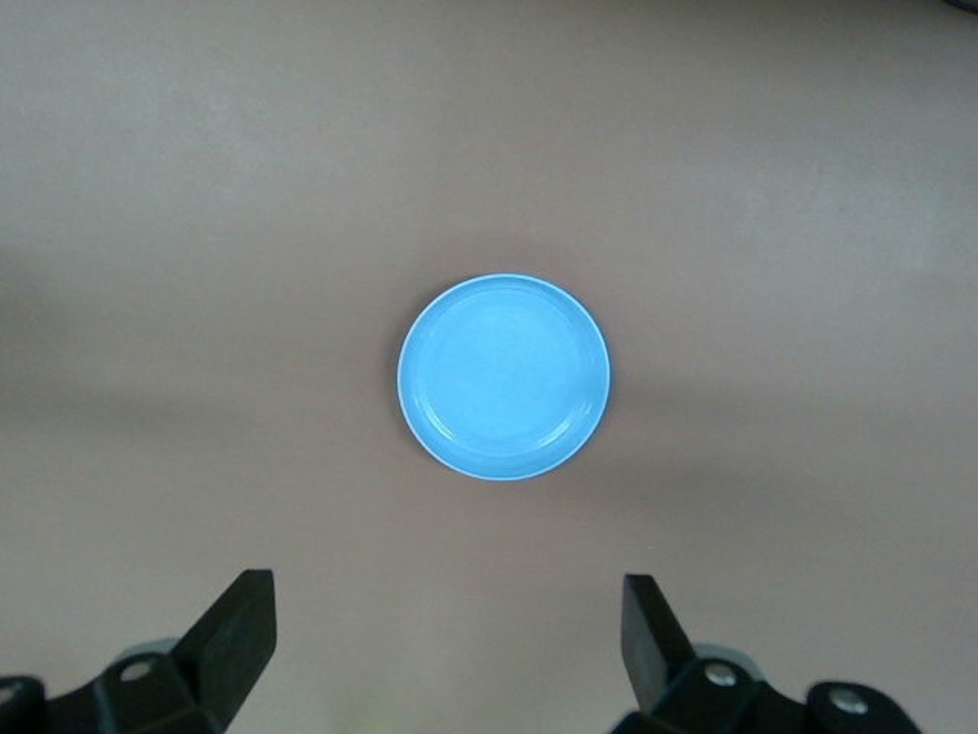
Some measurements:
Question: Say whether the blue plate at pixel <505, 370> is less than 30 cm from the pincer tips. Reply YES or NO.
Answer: NO

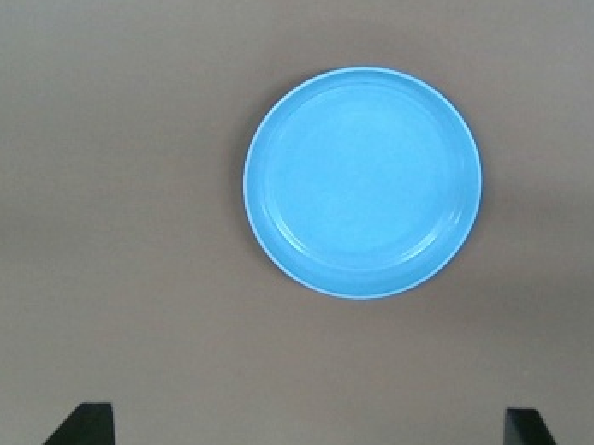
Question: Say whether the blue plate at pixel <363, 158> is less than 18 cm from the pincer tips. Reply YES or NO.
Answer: NO

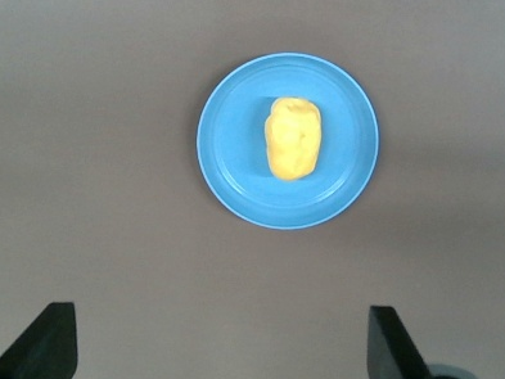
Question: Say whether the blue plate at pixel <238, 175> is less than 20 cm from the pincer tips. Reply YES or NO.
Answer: NO

